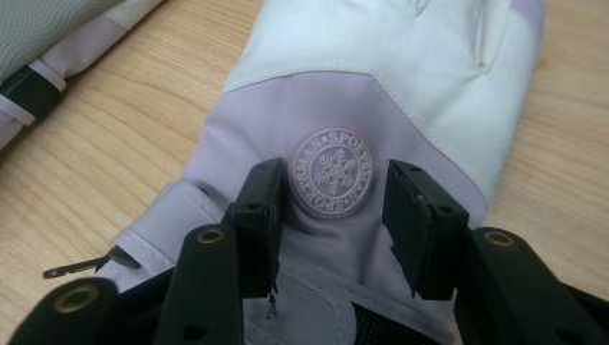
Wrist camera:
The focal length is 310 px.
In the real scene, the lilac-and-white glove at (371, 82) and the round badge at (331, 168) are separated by 31 millimetres, point to point.
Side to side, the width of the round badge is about 25 millimetres.
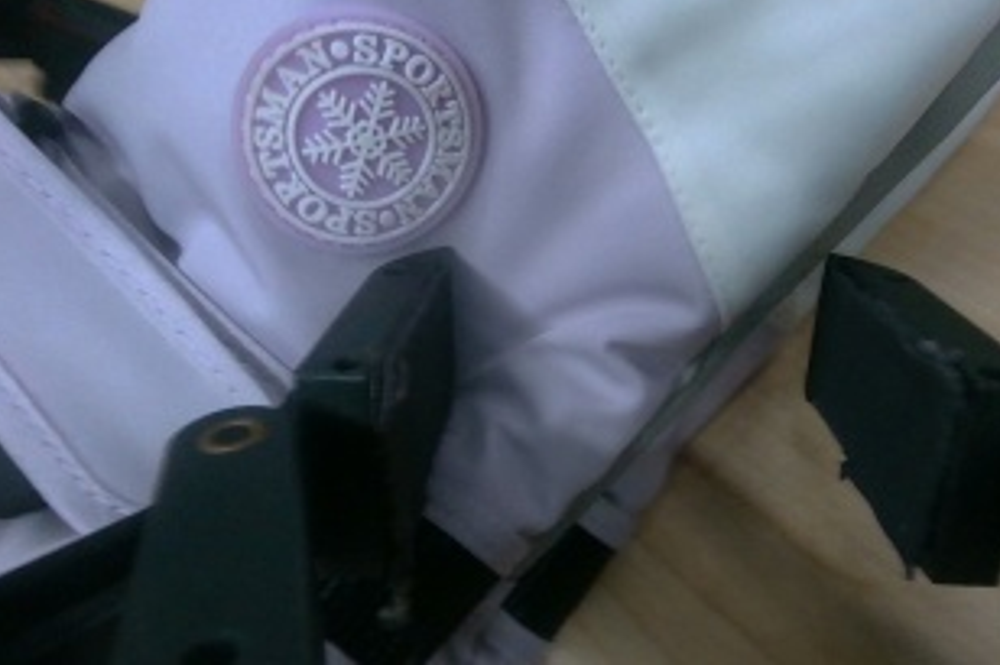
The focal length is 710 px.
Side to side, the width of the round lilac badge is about 28 millimetres.
